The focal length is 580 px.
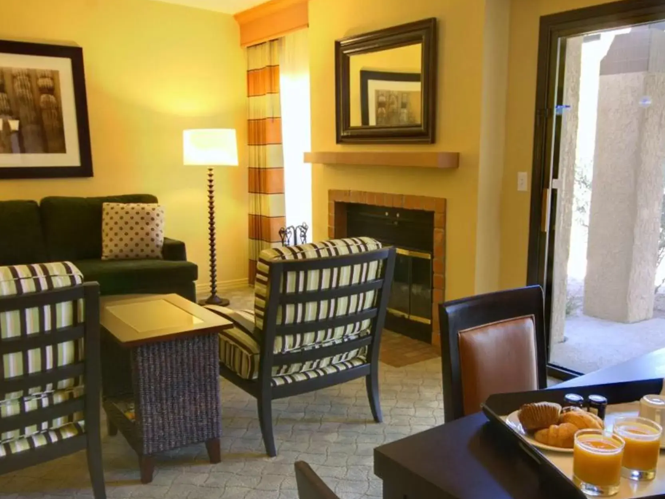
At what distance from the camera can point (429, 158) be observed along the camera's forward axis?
3584mm

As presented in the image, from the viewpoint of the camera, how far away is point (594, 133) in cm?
329

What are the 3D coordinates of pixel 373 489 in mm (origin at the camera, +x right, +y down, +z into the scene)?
(160, 932, 2212)

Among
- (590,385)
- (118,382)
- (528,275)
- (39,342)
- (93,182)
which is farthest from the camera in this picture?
(93,182)

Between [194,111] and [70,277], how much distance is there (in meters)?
3.82

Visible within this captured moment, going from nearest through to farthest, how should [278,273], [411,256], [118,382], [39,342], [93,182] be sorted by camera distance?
[39,342] → [278,273] → [118,382] → [411,256] → [93,182]

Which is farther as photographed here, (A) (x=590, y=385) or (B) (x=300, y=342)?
(B) (x=300, y=342)

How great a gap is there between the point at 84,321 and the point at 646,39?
295 centimetres

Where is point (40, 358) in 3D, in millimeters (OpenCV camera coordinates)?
(-927, 349, 1864)

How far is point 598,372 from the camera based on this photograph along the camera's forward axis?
57.1 inches

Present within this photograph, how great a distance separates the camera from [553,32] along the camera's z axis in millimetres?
3192

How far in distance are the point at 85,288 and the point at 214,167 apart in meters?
3.77

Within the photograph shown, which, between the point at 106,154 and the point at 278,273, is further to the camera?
the point at 106,154

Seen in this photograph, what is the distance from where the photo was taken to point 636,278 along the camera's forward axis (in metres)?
3.29

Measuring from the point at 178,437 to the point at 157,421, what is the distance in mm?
124

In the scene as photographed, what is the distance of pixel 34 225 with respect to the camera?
4.34 metres

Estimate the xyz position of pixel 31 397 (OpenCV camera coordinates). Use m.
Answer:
(-0.99, 0.49, 1.92)

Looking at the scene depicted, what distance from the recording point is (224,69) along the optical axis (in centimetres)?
552

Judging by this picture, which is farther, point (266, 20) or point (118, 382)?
point (266, 20)

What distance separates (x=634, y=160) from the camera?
3.17 metres

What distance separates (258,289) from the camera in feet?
7.80

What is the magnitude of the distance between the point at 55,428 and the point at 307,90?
3675 millimetres

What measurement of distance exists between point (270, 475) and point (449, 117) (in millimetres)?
2353
